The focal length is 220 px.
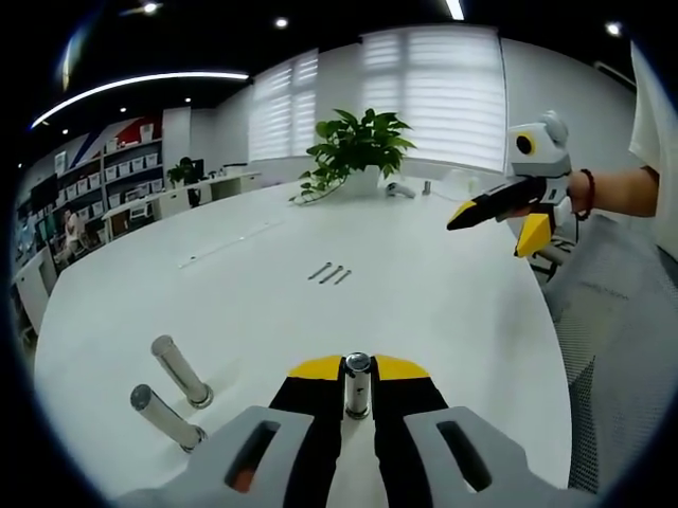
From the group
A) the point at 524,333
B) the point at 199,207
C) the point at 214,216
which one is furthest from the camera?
the point at 199,207

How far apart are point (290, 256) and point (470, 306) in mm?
285

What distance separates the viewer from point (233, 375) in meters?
0.15

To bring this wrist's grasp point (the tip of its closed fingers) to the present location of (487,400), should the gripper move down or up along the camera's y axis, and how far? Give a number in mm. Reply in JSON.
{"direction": "down", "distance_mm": 58}

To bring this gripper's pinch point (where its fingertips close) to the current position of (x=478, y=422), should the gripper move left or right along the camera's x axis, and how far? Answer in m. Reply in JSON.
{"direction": "right", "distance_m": 0.034}

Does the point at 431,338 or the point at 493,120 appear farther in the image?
the point at 493,120

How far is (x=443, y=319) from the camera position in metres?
0.23

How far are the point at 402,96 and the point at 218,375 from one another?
2.73m

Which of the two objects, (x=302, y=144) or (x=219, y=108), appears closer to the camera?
(x=302, y=144)

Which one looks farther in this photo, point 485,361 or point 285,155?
point 285,155

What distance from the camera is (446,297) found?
0.27 metres

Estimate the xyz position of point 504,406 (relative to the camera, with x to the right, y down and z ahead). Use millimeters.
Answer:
(122, 122, 121)

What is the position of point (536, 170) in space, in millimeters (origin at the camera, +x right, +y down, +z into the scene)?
(209, -100, 179)

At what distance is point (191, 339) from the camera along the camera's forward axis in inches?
7.10

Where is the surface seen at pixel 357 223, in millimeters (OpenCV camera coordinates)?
(7, -81, 530)

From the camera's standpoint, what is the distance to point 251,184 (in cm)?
285.1

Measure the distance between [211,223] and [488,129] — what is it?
240.9 centimetres

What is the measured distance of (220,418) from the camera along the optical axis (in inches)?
4.45

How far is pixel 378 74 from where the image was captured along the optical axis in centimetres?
199.5

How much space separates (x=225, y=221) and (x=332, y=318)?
51.0 centimetres

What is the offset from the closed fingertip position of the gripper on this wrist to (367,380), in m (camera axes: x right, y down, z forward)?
(0.003, 0.010, -0.004)

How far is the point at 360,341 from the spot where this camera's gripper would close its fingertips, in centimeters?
9.0

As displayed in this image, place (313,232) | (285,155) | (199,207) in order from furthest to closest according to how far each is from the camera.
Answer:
(285,155) → (199,207) → (313,232)

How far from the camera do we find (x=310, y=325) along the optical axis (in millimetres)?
220

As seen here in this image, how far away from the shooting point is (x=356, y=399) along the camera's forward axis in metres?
0.12

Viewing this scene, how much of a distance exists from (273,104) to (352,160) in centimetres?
339.6

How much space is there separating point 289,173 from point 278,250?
323.4 centimetres
